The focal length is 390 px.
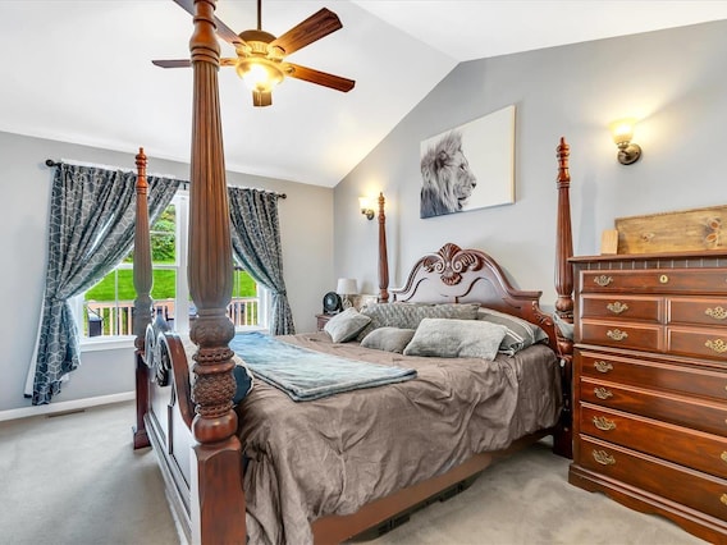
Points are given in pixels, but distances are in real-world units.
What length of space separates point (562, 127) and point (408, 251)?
1889 millimetres

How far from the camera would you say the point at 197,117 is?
123cm

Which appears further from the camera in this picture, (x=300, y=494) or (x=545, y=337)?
(x=545, y=337)

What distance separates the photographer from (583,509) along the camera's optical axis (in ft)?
6.52

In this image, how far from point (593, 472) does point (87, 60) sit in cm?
441

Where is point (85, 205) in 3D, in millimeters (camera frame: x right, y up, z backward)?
(-2623, 635, -3762)

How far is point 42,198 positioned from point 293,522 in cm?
388

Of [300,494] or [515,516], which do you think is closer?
[300,494]

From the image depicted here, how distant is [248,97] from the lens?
3.60 metres

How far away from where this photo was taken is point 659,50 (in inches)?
93.2

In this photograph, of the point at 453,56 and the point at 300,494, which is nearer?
the point at 300,494

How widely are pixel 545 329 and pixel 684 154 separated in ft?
4.58

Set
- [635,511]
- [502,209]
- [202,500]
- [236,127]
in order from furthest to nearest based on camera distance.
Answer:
[236,127] > [502,209] > [635,511] > [202,500]

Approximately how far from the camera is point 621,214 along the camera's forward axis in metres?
2.54

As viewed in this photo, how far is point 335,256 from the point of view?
5.39 metres

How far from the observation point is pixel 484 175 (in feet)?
11.1

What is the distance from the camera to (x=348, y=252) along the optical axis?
5.14m

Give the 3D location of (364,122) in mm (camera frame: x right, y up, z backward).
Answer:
(13, 1628, -4187)

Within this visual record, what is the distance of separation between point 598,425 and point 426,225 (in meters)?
2.41

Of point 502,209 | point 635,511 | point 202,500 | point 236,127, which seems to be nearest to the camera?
point 202,500

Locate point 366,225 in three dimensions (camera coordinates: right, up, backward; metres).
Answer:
(0.05, 0.58, -4.83)

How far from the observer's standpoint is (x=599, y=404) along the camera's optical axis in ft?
6.94

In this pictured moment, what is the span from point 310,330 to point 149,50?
3466mm
